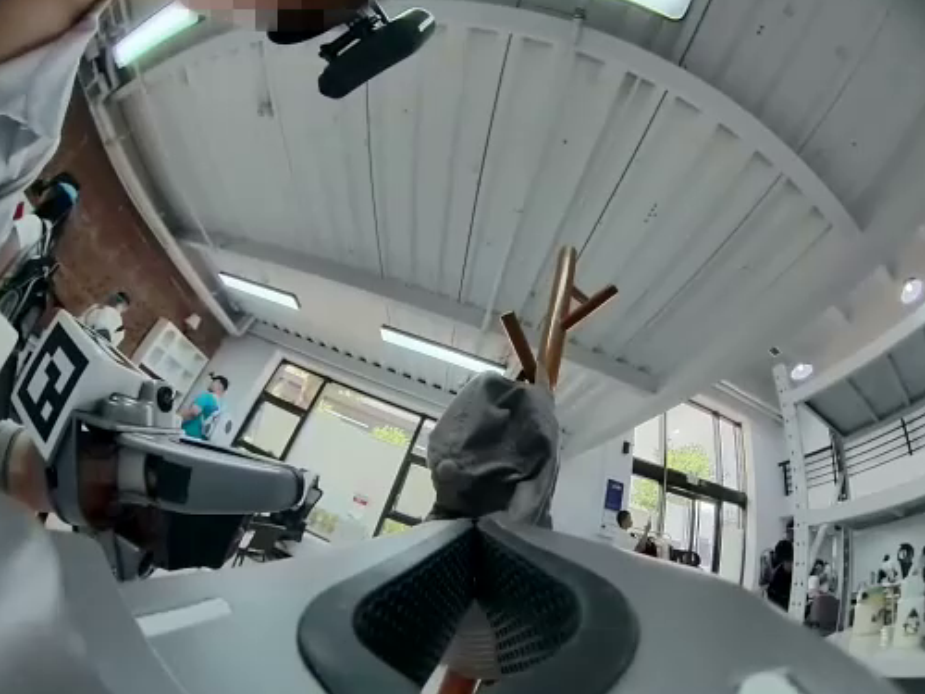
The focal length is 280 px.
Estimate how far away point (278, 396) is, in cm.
392.6
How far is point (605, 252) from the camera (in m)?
1.573
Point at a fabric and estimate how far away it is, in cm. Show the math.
Location: (494, 445)
Edge pixels: (430, 442), (557, 452)
Span in the image = sqrt((557 - 430)^2 + (452 - 442)^2) = 127 px
Actual span: about 10.4 cm
Distance = focal length * actual span / span in the image = 280 * 10.4 / 127 = 22.9 cm
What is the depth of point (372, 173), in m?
1.545
